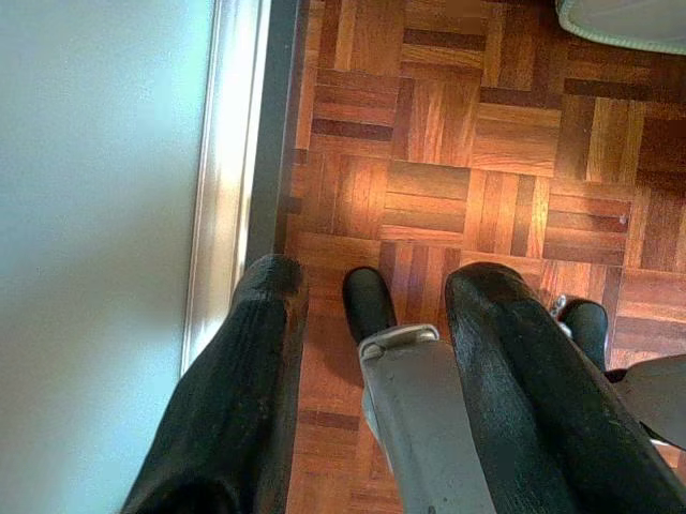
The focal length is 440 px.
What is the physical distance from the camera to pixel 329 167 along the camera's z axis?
0.64 m

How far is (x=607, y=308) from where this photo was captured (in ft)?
2.12

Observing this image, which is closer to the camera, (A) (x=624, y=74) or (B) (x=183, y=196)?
(B) (x=183, y=196)

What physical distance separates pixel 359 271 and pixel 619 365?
1.374 feet

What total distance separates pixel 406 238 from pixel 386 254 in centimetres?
3.9

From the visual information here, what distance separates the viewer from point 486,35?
63.0 cm

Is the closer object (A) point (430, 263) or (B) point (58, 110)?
(B) point (58, 110)

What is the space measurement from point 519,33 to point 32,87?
2.053ft

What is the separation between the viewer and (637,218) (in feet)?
2.10

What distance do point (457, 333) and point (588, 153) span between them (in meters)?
0.66

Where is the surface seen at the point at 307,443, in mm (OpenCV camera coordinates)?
(-59, 286, 662)

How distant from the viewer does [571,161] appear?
0.64 m

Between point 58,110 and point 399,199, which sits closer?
point 58,110

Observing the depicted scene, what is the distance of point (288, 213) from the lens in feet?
2.12

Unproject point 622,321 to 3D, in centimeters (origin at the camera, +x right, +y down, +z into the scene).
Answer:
(41.7, 9.7, 64.6)

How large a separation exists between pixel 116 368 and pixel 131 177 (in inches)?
6.42

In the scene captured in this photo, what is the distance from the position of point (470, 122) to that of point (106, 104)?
0.50m

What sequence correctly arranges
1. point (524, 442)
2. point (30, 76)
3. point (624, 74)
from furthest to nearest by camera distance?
1. point (624, 74)
2. point (30, 76)
3. point (524, 442)

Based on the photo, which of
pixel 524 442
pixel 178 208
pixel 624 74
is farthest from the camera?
pixel 624 74

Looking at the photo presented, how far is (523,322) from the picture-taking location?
0.238 feet

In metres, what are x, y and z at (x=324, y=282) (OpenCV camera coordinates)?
(-0.032, 0.037, 0.649)

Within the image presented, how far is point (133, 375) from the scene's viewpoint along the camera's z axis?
40.4 centimetres

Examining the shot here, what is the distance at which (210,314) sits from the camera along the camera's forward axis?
0.53 metres
